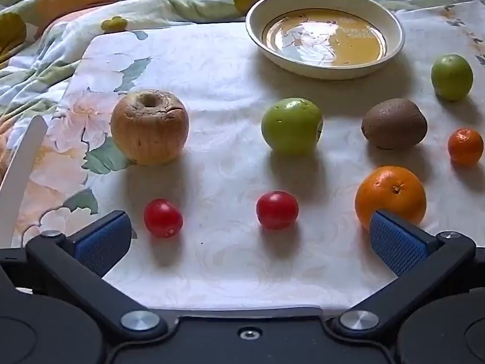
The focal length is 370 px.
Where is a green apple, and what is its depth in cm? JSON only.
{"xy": [293, 121], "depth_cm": 31.2}
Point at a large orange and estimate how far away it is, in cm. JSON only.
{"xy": [392, 189], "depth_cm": 26.0}
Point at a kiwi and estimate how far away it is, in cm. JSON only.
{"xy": [395, 123], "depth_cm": 32.0}
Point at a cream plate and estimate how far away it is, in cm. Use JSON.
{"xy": [325, 33], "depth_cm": 47.2}
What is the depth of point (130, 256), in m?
0.277
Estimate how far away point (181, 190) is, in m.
0.320
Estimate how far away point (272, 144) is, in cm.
32.2
